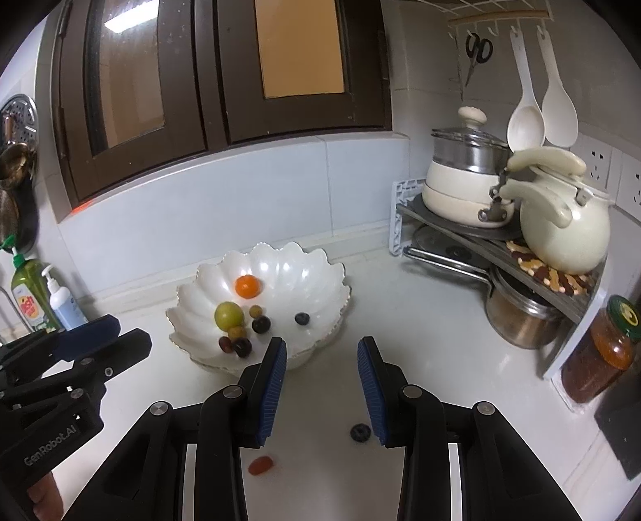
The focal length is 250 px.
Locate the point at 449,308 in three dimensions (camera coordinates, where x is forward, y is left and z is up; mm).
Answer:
(390, -221, -80)

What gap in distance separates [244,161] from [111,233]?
0.307 m

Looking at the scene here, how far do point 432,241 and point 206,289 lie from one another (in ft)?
1.562

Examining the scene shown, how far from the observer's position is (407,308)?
403mm

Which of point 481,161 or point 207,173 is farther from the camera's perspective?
point 207,173

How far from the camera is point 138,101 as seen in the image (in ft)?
1.113

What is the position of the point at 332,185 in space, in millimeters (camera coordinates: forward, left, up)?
(483, -24, 147)

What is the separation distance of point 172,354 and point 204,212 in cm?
26.1

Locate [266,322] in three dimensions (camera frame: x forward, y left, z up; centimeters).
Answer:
(36.6, 8.1, -9.2)

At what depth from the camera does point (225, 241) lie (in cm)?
47.3

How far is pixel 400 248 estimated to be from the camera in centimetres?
52.4

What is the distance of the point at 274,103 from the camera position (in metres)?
0.428

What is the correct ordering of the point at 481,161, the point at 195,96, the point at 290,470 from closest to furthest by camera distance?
the point at 290,470 < the point at 481,161 < the point at 195,96

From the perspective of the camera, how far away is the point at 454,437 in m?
0.058

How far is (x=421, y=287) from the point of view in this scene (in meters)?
0.445

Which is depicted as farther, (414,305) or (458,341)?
(414,305)

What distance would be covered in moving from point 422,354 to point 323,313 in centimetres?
16.0

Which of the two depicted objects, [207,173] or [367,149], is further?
[367,149]

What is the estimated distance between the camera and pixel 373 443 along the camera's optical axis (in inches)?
8.76

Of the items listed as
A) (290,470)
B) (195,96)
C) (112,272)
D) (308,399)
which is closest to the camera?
(290,470)

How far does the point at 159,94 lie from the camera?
1.145 feet

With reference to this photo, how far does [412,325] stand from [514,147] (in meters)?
0.327

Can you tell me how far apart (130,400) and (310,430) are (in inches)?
11.22
